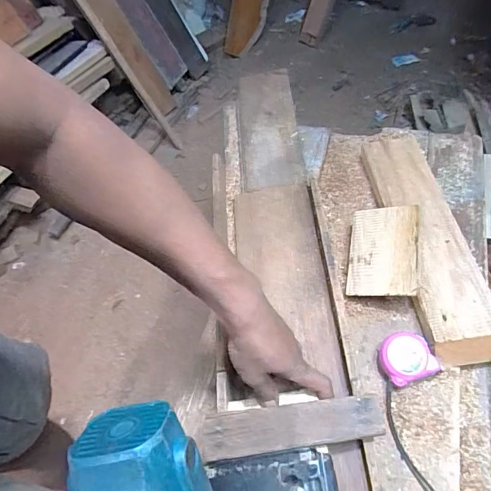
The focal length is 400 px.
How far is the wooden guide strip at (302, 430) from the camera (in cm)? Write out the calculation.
Edge pixels: (197, 441), (383, 413)
True size ≈ 20.1 cm
Apparent size = sqrt((383 - 197)^2 + (441 - 413)^2) = 188 px
Distance = focal length * true size / apparent size = 400 * 20.1 / 188 = 42.8 cm
